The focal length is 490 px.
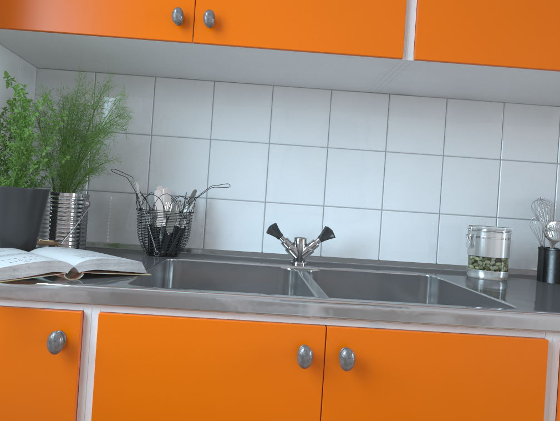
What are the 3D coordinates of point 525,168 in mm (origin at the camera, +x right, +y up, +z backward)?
(791, 137, -1609)

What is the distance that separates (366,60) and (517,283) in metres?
0.72

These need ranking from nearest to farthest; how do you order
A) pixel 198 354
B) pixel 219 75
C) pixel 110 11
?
pixel 198 354 → pixel 110 11 → pixel 219 75

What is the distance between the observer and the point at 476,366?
0.91 meters

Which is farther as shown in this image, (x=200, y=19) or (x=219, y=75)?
(x=219, y=75)

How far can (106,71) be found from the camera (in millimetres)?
1510

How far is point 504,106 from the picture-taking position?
161 cm

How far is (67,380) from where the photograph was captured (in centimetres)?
87

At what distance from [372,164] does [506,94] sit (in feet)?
1.46

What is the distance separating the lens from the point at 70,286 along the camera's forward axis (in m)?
0.87

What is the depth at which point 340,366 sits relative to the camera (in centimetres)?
90

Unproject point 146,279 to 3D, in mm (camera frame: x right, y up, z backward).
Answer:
(-300, -155, -1100)

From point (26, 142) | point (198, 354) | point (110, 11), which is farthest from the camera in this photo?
point (110, 11)

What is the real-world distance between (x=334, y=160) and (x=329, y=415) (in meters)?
0.86

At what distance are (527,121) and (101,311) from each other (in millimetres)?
1413

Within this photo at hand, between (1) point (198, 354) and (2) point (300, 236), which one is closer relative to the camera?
(1) point (198, 354)

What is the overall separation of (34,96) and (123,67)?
311mm

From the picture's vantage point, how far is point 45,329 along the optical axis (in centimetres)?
87

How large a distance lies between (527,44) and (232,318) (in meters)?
0.99

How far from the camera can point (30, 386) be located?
34.1 inches

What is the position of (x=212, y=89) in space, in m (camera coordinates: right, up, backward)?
(-0.22, 0.38, -1.55)

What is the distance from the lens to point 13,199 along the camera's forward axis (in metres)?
1.05

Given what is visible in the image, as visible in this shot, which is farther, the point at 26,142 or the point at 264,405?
the point at 26,142
